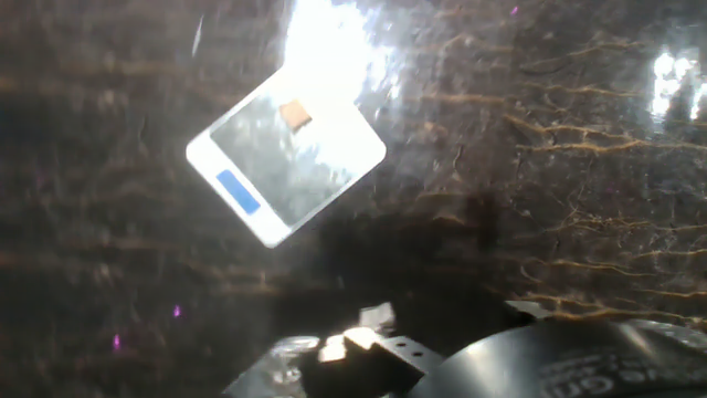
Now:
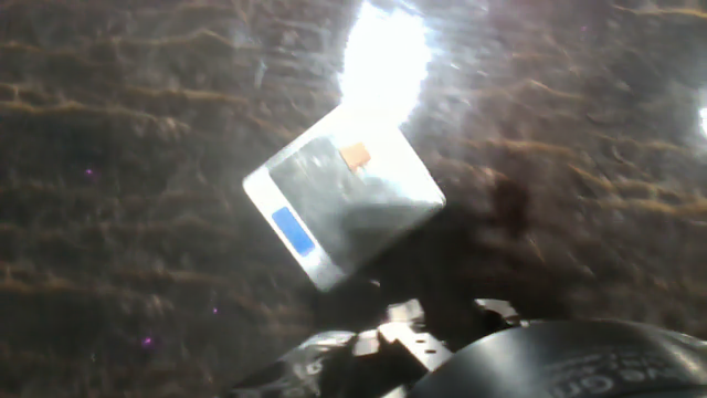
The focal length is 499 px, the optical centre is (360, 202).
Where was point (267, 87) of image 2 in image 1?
[205, 56]
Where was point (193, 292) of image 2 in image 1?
[142, 264]
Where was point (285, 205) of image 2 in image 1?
[228, 167]
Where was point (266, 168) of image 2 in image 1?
[208, 132]
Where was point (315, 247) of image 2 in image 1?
[261, 205]
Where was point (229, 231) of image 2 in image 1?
[175, 200]
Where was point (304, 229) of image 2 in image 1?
[248, 189]
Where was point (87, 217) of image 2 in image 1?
[29, 193]
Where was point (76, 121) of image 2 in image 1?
[13, 96]
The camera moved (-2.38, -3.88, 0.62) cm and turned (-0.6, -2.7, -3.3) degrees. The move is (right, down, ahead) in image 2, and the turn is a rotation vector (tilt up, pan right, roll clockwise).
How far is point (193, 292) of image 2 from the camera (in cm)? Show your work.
Same point in image 1: (142, 264)
Lens distortion: small
Corrected for the turn = (142, 264) rotated by (0.6, 2.7, 3.3) degrees = (167, 246)
Parallax in y = 246 - 292 = -46 px
Pixels from centre = 246 - 202 = 44 px
Depth = (focal length · move down - pixels from centre · move ahead) / parallax = (499 · (-3.88) - 44 · 0.62) / (-46) = (-1936.12 - 27.28) / (-46) = -1963.4 / (-46) = 42.7 cm
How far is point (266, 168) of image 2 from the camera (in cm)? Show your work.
Same point in image 1: (208, 132)
Lens distortion: small
Corrected for the turn = (208, 132) rotated by (0.6, 2.7, 3.3) degrees = (237, 120)
Parallax in y = 120 - 168 = -48 px
Pixels from centre = 120 - 202 = -82 px
Depth = (focal length · move down - pixels from centre · move ahead) / parallax = (499 · (-3.88) - (-82) · 0.62) / (-48) = (-1936.12 - (-50.84)) / (-48) = -1885.28 / (-48) = 39.3 cm
